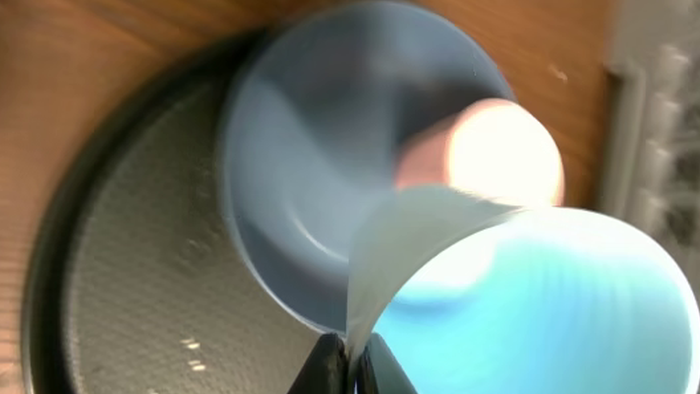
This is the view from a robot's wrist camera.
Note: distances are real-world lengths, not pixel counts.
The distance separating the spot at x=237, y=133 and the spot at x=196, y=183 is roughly 4.4 cm.
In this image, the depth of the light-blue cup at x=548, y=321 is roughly 12.5 cm.
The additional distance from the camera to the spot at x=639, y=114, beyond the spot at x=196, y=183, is 10.0 cm.
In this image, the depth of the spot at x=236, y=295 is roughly 26.3 cm.
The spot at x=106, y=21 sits 24.1 cm from the camera.
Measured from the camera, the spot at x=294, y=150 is 26.9 cm away.
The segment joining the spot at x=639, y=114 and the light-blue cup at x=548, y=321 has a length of 31.2 cm.
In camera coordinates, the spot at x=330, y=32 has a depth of 24.3 cm.
